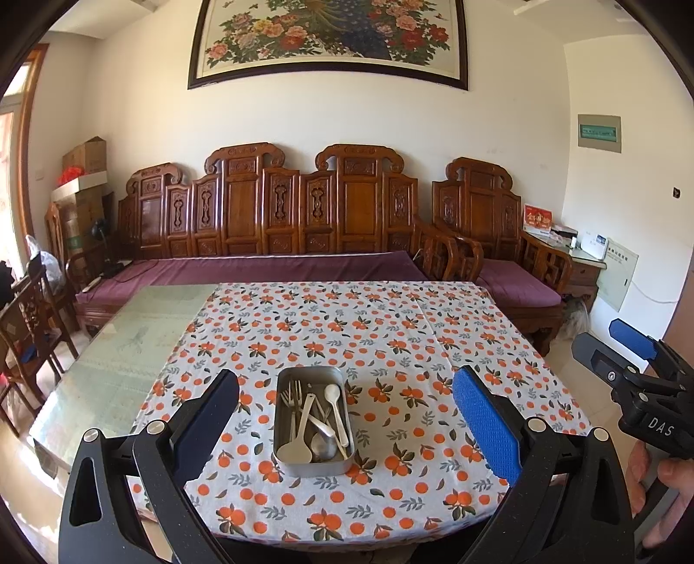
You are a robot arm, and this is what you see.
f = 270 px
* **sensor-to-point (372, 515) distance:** 0.29 m.
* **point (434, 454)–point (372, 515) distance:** 0.15 m.
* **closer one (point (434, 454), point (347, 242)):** Point (434, 454).
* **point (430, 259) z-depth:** 1.27 m.
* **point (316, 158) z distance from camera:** 1.41 m.
